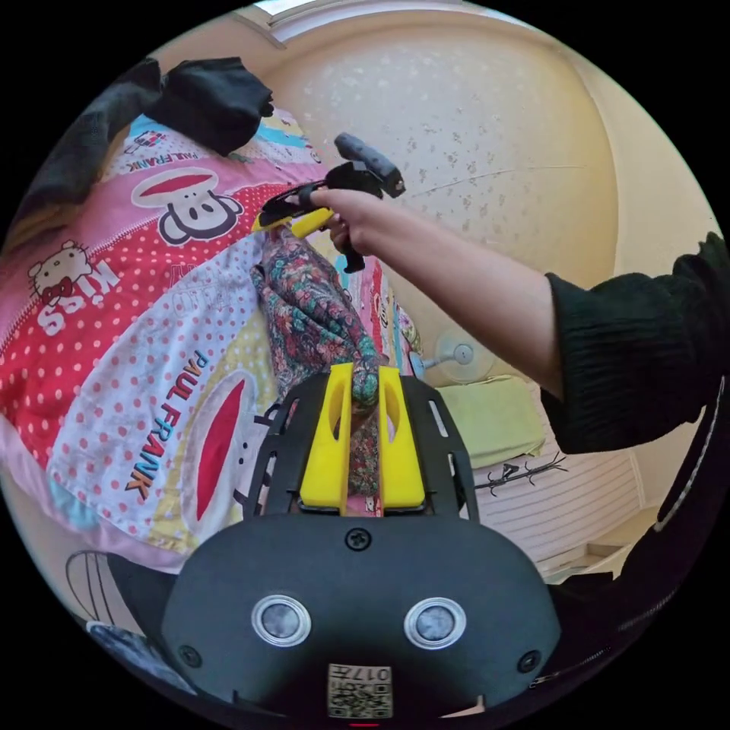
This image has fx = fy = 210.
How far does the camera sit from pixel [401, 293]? 165.4 centimetres.
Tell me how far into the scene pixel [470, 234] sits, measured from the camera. 124.5 centimetres.
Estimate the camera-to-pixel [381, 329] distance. 108.4 centimetres.
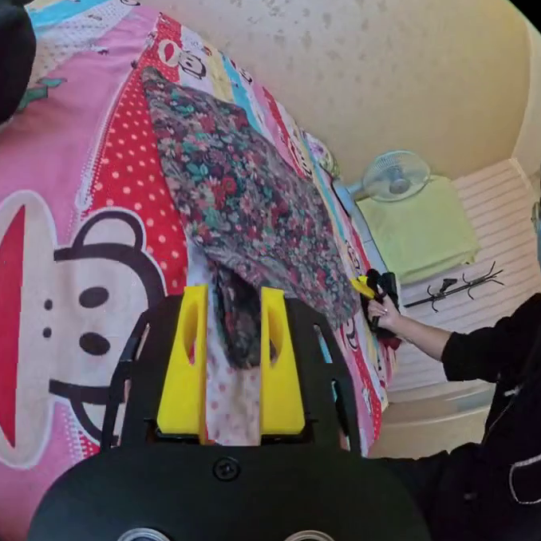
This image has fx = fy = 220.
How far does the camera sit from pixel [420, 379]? 212.5 centimetres.
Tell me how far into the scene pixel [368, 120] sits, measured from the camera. 135.6 centimetres.
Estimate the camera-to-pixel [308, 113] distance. 125.2 centimetres.
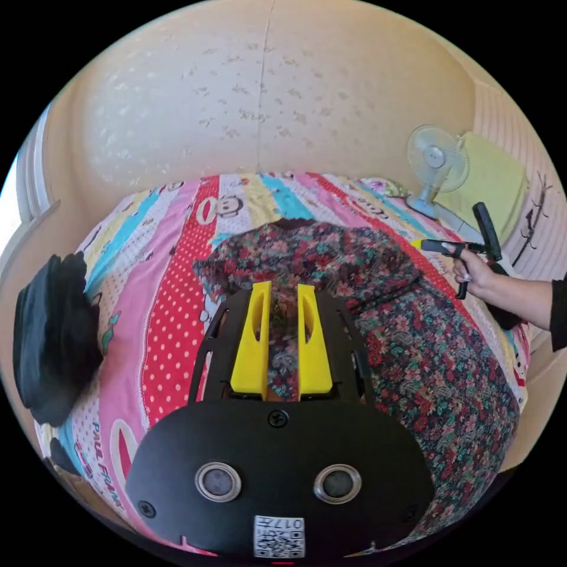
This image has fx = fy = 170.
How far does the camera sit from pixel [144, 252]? 35.2 centimetres.
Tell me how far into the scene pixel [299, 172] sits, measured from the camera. 92.7 centimetres.
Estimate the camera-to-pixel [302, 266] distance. 30.2 centimetres.
